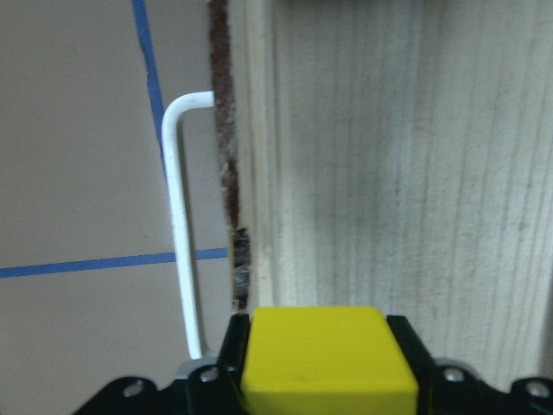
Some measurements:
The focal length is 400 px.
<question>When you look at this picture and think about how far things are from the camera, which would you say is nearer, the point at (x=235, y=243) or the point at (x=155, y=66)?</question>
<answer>the point at (x=235, y=243)</answer>
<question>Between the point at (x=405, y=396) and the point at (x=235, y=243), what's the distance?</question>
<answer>10.5 centimetres</answer>
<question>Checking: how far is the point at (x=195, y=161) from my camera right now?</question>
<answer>35.4 centimetres</answer>
